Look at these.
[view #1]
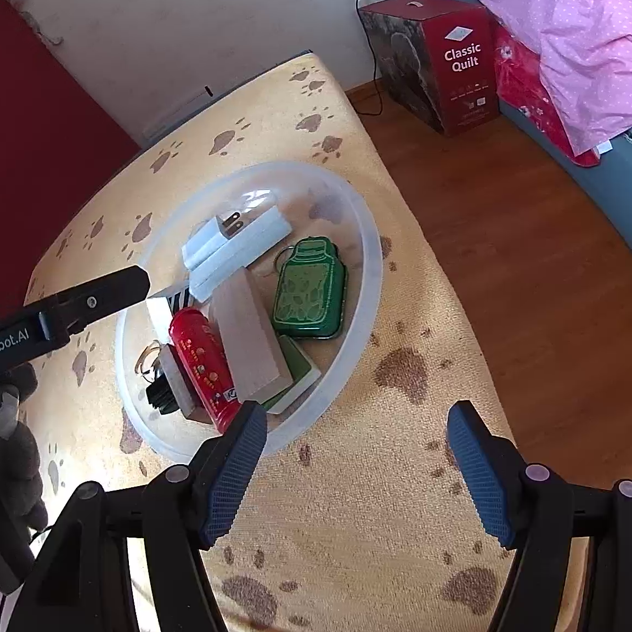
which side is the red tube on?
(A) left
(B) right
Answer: A
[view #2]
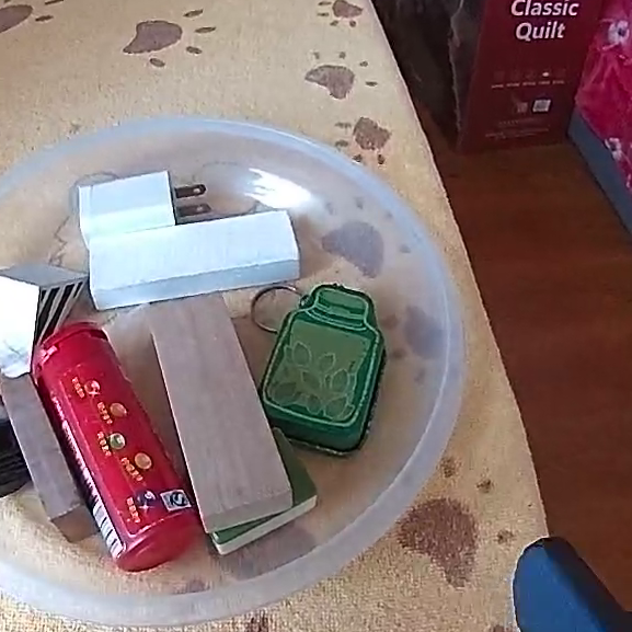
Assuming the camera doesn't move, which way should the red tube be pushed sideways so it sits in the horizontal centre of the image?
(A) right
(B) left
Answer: A
